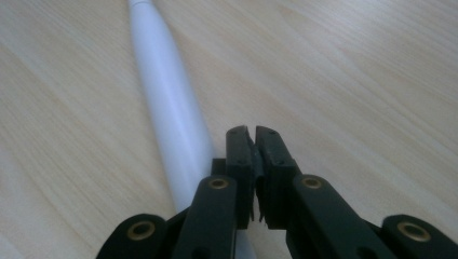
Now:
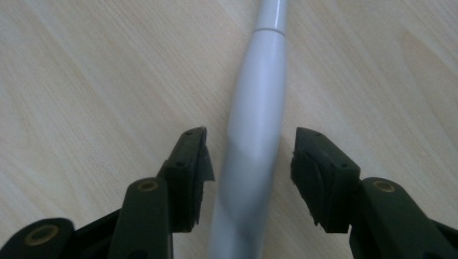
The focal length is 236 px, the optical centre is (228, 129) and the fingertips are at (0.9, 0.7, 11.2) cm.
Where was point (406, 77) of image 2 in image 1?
[293, 32]
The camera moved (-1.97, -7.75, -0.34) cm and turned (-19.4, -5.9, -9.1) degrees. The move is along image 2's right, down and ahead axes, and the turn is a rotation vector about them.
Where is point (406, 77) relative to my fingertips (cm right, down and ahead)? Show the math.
Same point in image 1: (293, 32)
Lens distortion: small
Corrected for the turn = (293, 32) rotated by (19.4, 5.9, 9.1) degrees = (366, -70)
Parallax in y = -70 - 77 = -147 px
Pixels from centre = -70 - 129 = -199 px
Depth = (focal length * move down - pixels from centre * move ahead) / parallax = (236 * (-7.75) - (-199) * (-0.34)) / (-147) = (-1829 - 67.66) / (-147) = -1896.66 / (-147) = 12.9 cm
Right of the camera ~ 9.9 cm
Down from the camera ~ -2.9 cm
From the fingertips = (right, down, depth) - fingertips = (9.9, -2.9, 12.9) - (0.9, 0.7, 11.2) = (9.0, -3.6, 1.7) cm
If I closed now, would that point be between the fingertips? no
